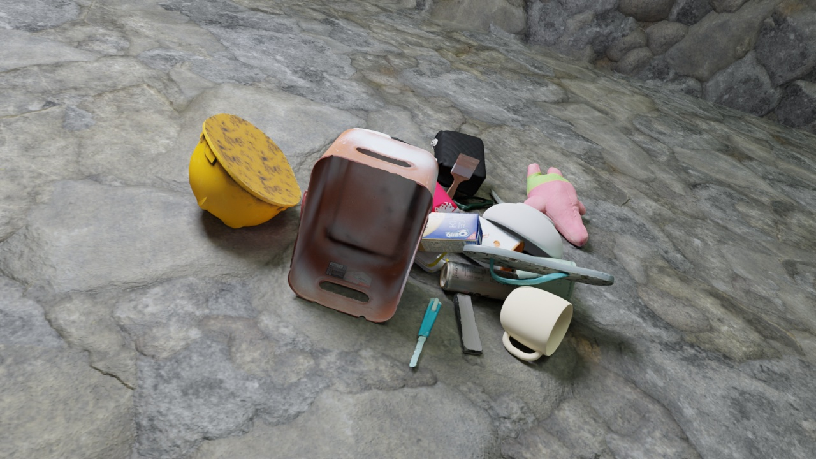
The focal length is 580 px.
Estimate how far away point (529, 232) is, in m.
1.13
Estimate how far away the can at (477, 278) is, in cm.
105.9
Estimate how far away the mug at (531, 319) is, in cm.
97.3
